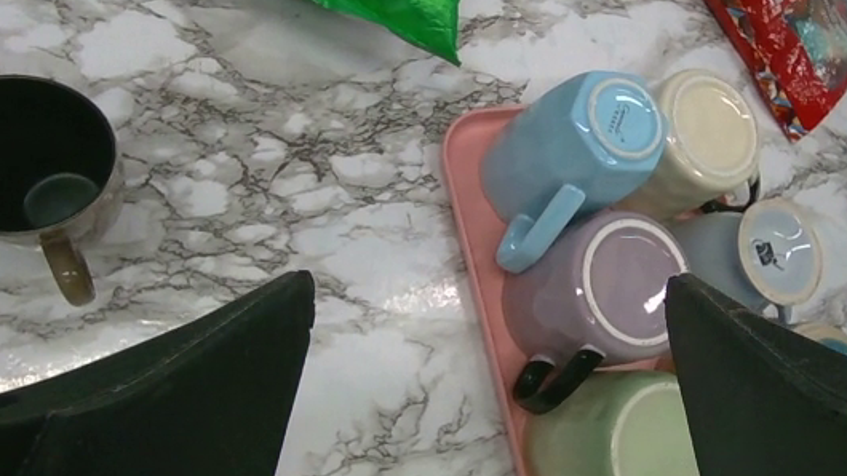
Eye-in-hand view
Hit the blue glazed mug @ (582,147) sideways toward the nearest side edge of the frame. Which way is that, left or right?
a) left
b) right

b

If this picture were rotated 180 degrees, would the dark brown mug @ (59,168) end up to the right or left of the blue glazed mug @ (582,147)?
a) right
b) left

a

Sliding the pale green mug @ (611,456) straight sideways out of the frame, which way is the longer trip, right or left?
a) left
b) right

a

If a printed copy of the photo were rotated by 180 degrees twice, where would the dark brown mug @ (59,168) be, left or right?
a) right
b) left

b

